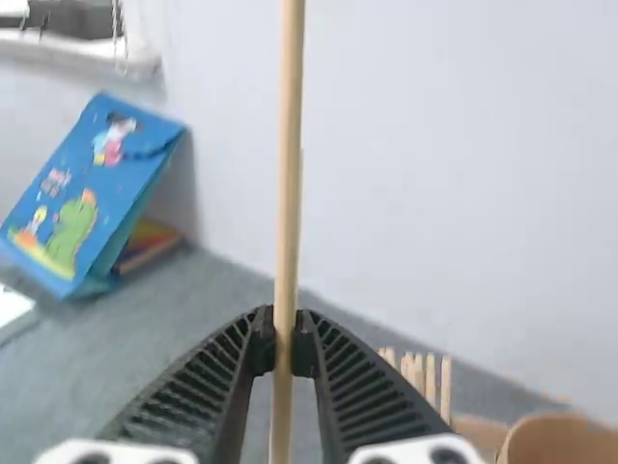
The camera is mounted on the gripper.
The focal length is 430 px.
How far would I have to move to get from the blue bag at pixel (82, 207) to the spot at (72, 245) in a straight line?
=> About 1.9 inches
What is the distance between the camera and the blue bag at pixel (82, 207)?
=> About 21.5 inches
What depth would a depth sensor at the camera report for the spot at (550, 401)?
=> About 17.4 inches
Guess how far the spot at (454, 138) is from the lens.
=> About 16.8 inches
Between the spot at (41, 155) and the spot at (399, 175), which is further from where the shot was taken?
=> The spot at (41, 155)
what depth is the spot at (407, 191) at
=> About 18.9 inches
